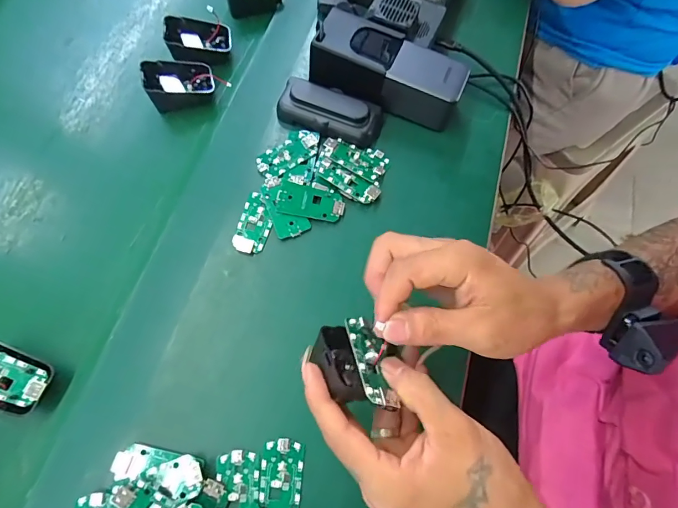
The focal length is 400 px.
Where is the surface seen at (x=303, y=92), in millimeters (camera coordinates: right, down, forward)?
(-37, -167, 416)

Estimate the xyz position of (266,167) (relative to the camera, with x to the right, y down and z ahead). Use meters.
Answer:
(-0.073, -0.086, 0.404)

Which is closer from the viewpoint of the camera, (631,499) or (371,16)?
(631,499)

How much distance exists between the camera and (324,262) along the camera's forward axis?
1.244 ft

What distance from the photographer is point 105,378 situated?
323mm

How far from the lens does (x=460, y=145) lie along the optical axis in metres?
0.424

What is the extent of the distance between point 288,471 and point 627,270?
0.294 metres

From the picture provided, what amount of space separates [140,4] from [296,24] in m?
0.198

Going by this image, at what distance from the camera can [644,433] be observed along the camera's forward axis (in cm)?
33.8

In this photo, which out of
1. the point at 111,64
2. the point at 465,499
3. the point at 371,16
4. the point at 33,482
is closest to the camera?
the point at 465,499

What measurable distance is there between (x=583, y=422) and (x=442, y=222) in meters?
0.227

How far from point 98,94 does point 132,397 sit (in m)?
0.340

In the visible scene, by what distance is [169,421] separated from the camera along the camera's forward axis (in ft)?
1.035

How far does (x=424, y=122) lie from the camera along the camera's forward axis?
0.430 m

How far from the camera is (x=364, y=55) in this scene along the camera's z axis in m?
0.397

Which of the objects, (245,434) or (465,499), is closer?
(465,499)

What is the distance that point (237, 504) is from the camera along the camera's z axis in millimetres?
297

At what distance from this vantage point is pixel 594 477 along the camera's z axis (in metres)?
0.350

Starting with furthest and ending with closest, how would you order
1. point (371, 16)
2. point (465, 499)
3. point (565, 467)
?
point (371, 16), point (565, 467), point (465, 499)

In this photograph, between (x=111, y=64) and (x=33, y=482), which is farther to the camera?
(x=111, y=64)

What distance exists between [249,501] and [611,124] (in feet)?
2.490

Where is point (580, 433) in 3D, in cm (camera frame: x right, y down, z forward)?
(22.3, 16.6, 37.3)

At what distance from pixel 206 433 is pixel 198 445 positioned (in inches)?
0.41
